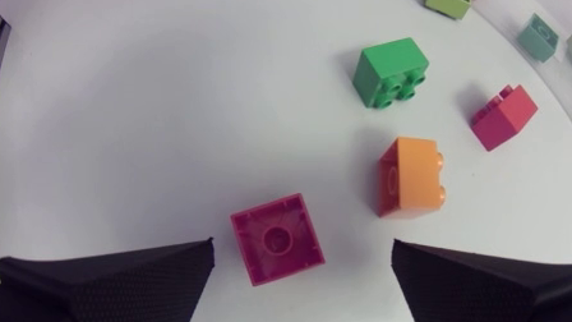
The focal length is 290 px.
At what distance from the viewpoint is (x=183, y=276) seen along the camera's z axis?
0.08 metres

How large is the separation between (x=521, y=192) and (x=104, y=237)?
0.25m

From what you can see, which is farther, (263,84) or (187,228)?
(263,84)

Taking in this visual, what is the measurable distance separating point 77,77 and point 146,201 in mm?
129

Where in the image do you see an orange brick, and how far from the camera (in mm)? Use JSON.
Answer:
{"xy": [411, 176], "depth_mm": 113}

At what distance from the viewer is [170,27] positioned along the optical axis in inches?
7.30

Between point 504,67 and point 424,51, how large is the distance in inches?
2.86

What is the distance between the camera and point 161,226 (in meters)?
0.14

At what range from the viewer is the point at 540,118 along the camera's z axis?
15.2 cm

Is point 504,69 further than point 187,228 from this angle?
Yes

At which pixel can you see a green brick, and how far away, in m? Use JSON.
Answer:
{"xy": [391, 72], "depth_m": 0.129}

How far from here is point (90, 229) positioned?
14.3cm

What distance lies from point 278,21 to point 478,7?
16.8 centimetres

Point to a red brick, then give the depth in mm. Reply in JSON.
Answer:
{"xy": [503, 114], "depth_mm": 121}

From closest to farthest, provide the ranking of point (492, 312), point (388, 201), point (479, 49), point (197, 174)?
1. point (492, 312)
2. point (388, 201)
3. point (197, 174)
4. point (479, 49)

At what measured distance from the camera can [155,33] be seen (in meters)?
0.18

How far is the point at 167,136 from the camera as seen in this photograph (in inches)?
6.21

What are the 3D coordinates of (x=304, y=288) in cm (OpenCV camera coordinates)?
(0.8, 6.1, 13.0)

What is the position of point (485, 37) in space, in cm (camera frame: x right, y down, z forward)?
(15.6, -10.1, 17.5)

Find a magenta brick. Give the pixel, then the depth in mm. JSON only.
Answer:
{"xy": [277, 239], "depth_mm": 122}

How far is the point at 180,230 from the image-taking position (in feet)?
0.46
